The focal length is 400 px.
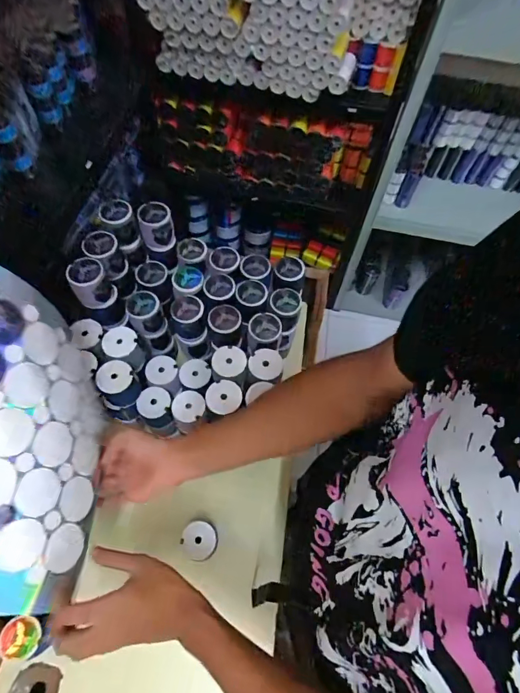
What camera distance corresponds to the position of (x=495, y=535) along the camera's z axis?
22.3 centimetres

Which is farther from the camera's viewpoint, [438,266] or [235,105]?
[438,266]

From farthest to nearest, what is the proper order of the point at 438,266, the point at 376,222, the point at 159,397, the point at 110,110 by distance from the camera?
the point at 438,266, the point at 376,222, the point at 110,110, the point at 159,397

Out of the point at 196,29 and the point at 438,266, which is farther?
the point at 438,266

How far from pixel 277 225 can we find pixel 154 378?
1.155 m

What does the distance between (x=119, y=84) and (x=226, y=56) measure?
33.3 cm

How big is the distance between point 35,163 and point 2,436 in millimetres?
682

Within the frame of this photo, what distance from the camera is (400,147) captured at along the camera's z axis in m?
1.237

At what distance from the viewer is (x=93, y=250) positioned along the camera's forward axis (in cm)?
65.2

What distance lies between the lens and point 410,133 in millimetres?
1203

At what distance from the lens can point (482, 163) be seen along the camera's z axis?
1.304 meters

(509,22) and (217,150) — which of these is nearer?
(509,22)

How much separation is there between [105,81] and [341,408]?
3.752ft

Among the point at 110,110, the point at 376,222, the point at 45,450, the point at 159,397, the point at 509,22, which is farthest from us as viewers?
the point at 376,222

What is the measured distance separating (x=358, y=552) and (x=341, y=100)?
3.532 feet

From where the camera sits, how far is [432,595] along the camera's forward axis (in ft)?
0.840

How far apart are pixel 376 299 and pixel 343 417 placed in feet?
4.388

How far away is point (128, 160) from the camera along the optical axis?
1.212 meters

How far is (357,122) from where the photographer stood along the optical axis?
1.115 meters

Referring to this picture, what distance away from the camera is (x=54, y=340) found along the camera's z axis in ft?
1.573

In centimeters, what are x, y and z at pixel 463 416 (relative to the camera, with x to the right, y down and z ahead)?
(13.0, 4.5, 25.5)

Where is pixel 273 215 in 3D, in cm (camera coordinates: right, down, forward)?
(5.5, -52.7, 159.8)

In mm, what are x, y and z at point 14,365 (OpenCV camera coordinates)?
(-265, 21, 430)
